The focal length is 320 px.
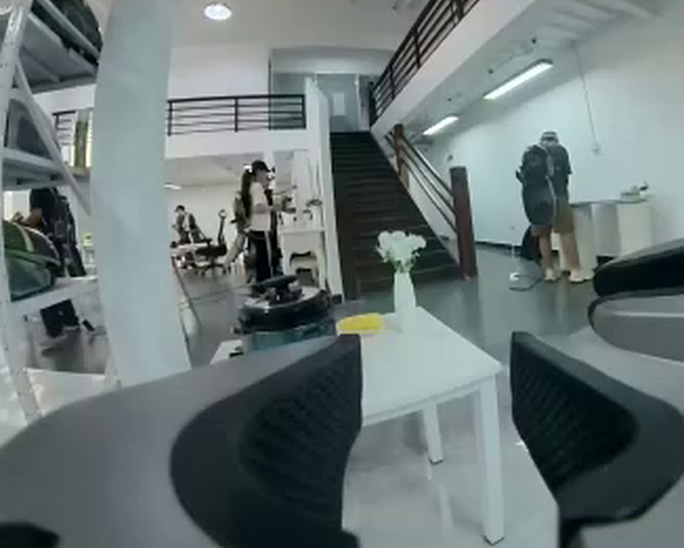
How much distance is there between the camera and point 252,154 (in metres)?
6.83

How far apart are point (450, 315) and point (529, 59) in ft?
10.48

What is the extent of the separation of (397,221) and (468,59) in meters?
2.36

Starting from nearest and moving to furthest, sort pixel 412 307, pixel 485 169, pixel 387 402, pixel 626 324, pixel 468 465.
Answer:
pixel 626 324, pixel 387 402, pixel 412 307, pixel 468 465, pixel 485 169

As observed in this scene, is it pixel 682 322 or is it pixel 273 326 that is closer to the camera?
pixel 682 322

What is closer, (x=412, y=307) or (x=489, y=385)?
(x=489, y=385)

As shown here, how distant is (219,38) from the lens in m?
6.09

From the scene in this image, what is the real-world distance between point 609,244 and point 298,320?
326.5cm

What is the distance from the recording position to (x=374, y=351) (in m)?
1.05

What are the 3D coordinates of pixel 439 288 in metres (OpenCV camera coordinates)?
(1.005, 0.183, 3.293)

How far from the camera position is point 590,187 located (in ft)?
8.70

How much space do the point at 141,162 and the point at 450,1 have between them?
3801 mm

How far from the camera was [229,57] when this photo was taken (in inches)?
250.08

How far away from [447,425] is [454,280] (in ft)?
6.78

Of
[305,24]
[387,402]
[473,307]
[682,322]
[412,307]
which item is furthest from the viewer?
[305,24]

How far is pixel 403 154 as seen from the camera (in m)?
5.07

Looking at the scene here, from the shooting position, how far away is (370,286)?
136.64 inches

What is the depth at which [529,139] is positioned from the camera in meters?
3.41

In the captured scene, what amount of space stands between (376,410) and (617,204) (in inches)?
106.83

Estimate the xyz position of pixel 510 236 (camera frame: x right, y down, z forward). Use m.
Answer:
(2.517, -0.477, 4.330)

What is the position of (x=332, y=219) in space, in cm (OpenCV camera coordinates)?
(-10.4, -53.5, 320.7)

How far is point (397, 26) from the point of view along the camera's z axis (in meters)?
6.29

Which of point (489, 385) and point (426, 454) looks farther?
point (426, 454)
